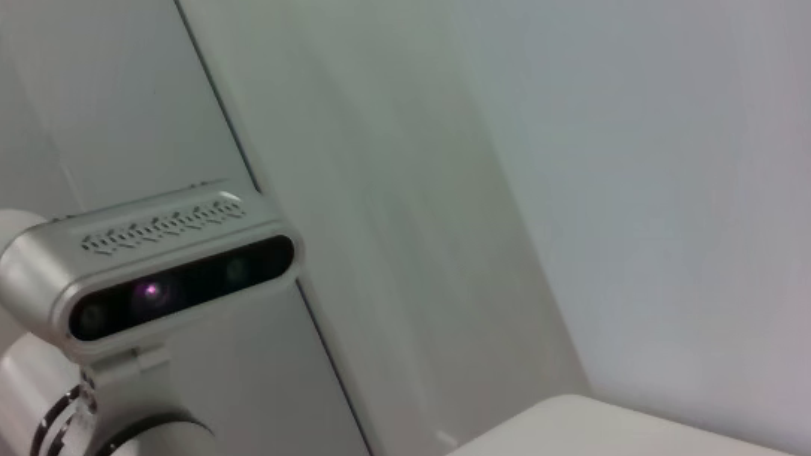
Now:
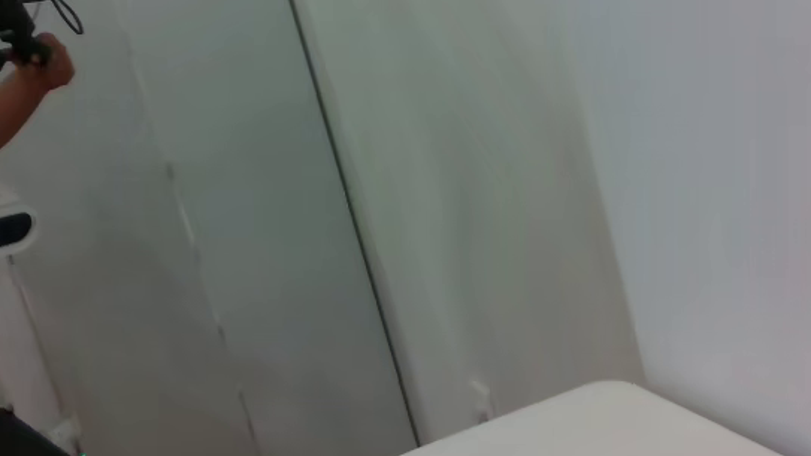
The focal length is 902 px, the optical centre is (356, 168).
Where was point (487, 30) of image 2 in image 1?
[401, 86]
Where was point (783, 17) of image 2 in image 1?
[650, 23]
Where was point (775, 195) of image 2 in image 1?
[676, 187]
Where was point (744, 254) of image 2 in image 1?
[660, 249]
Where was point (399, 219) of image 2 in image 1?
[347, 284]
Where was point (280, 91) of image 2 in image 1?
[213, 178]
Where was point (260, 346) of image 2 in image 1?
[227, 437]
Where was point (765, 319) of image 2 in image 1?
[690, 307]
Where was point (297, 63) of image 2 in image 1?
[227, 147]
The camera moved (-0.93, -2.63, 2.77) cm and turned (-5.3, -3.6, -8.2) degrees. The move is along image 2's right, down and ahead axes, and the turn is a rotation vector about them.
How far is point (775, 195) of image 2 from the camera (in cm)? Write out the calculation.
Same point in image 1: (676, 187)
Lens distortion: small
With the camera's turn undone = (676, 187) rotated by (5.3, 3.6, 8.2) degrees = (741, 154)
Disparity in y = 154 - 195 = -41 px
Pixels from centre = 154 - 168 = -14 px
Depth = (focal length · move down - pixels from centre · move ahead) / disparity = (902 · (-2.63) - (-14) · 2.77) / (-41) = (-2372.26 - (-38.78)) / (-41) = -2333.48 / (-41) = 56.9 cm
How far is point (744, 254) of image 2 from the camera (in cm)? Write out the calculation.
Same point in image 1: (660, 249)
Lens distortion: small
With the camera's turn undone = (660, 249) rotated by (5.3, 3.6, 8.2) degrees = (713, 214)
Disparity in y = 214 - 254 = -40 px
Pixels from centre = 214 - 168 = 46 px
Depth = (focal length · move down - pixels from centre · move ahead) / disparity = (902 · (-2.63) - 46 · 2.77) / (-40) = (-2372.26 - 127.42) / (-40) = -2499.68 / (-40) = 62.5 cm
